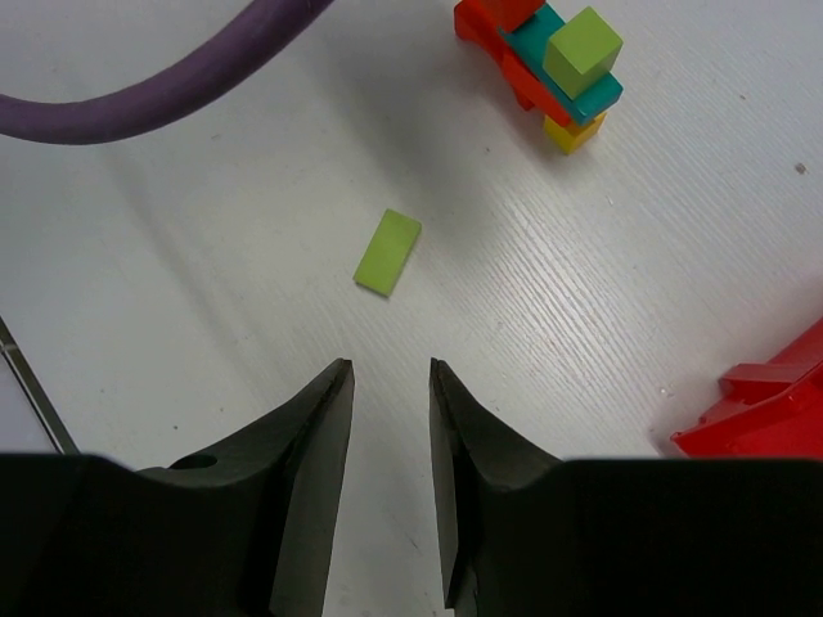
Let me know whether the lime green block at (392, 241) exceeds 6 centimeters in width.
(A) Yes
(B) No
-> (B)
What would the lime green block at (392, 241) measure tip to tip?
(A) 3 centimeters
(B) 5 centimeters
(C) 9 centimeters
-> (B)
